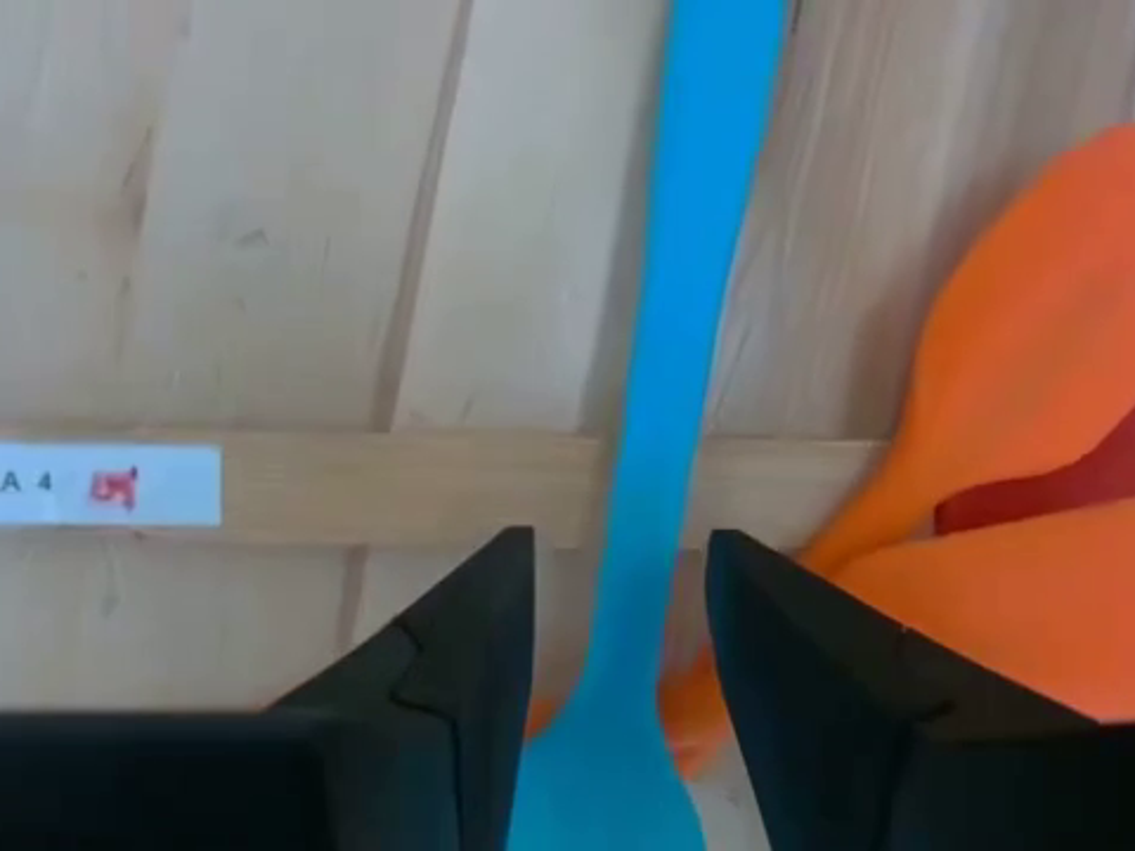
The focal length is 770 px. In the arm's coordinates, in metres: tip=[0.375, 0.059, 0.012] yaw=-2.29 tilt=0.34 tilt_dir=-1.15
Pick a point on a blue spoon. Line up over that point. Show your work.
Blue spoon: pixel (682, 355)
Spot straight below the gripper: (610, 545)
Gap right in the image ≈ 0.013 m
Gap up in the image ≈ 0.030 m
Image right, in the arm's axes = (cos(yaw), sin(yaw)) = (cos(-2.29), sin(-2.29)) = (-0.659, -0.752)
Image up, in the arm's axes = (-sin(yaw), cos(yaw)) = (0.752, -0.659)
Move = gap right × image right + gap up × image up = 0.013 × (-0.659, -0.752) + 0.030 × (0.752, -0.659) = (0.014, -0.030) m
Target = tip + move = (0.375, 0.059) + (0.014, -0.030) = (0.389, 0.029) m
Length of the move = √(0.014² + (-0.030)²) = 0.033 m
Already lined up (within 0.02 m)? 0.033 ≥ 0.02, so no
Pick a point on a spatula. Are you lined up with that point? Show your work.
Spatula: pixel (407, 483)
Spot straight below the gripper: (610, 545)
Gap right in the image ≈ -0.032 m
Gap up in the image ≈ 0.009 m
Image right, in the arm's axes = (cos(yaw), sin(yaw)) = (cos(-2.29), sin(-2.29)) = (-0.659, -0.752)
Image up, in the arm's axes = (-sin(yaw), cos(yaw)) = (0.752, -0.659)
Move = gap right × image right + gap up × image up = -0.032 × (-0.659, -0.752) + 0.009 × (0.752, -0.659) = (0.028, 0.018) m
Target = tip + move = (0.375, 0.059) + (0.028, 0.018) = (0.403, 0.077) m
Length of the move = √(0.028² + 0.018²) = 0.033 m
Lined up (within 0.02 m)? 0.033 ≥ 0.02, so no
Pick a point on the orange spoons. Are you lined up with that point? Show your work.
Orange spoons: pixel (1046, 332)
Spot straight below the gripper: (610, 545)
Gap right in the image ≈ 0.069 m
Gap up in the image ≈ 0.034 m
Image right, in the arm's axes = (cos(yaw), sin(yaw)) = (cos(-2.29), sin(-2.29)) = (-0.659, -0.752)
Image up, in the arm's axes = (-sin(yaw), cos(yaw)) = (0.752, -0.659)
Move = gap right × image right + gap up × image up = 0.069 × (-0.659, -0.752) + 0.034 × (0.752, -0.659) = (-0.020, -0.074) m
Target = tip + move = (0.375, 0.059) + (-0.020, -0.074) = (0.355, -0.015) m
Length of the move = √((-0.020)² + (-0.074)²) = 0.077 m
Lined up (within 0.02 m)? 0.077 ≥ 0.02, so no
